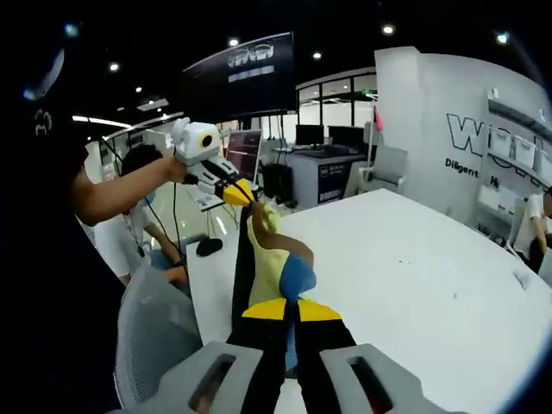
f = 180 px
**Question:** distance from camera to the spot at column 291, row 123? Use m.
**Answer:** Maybe 5.24 metres.

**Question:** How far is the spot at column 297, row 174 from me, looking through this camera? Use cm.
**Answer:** Roughly 262 centimetres.

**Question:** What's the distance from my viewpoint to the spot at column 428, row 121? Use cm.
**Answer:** Around 163 centimetres.

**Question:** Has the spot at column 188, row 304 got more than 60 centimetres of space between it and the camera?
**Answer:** No.

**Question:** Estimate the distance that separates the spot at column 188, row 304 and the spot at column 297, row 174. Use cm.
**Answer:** Straight line: 243 centimetres.

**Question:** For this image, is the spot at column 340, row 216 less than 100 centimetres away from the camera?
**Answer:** Yes.

